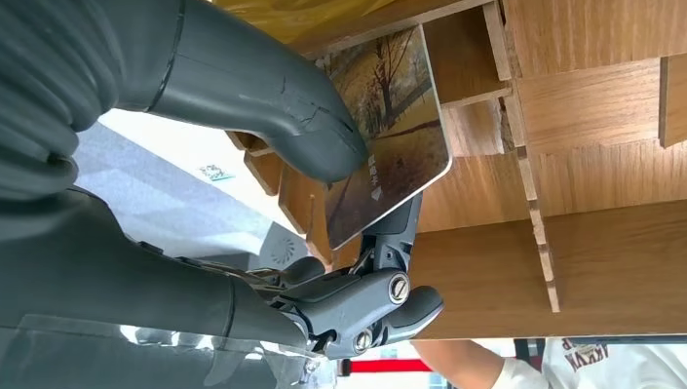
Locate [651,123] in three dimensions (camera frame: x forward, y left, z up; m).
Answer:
(0.162, -0.125, 0.029)

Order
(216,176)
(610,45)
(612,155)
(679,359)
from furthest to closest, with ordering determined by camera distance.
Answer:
(679,359)
(216,176)
(612,155)
(610,45)

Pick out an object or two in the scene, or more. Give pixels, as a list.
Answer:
- room key (400, 117)

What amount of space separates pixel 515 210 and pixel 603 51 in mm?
109

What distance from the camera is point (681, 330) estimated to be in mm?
182

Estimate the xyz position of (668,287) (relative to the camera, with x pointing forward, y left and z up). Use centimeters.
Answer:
(19.0, -15.5, -4.4)

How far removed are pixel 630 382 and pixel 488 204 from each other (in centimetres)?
67.1

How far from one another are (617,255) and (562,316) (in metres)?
0.042

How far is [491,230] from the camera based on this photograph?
239 millimetres

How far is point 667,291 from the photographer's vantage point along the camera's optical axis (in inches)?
7.48

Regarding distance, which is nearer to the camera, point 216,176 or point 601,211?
point 601,211

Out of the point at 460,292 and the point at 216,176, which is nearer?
the point at 460,292

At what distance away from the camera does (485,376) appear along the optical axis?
2.364ft

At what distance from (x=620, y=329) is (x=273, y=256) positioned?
1.274 m

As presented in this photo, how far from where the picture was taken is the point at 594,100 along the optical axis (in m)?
0.159

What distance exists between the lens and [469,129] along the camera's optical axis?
0.555ft

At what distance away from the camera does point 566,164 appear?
0.197 m

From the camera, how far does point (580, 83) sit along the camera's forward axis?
6.09 inches
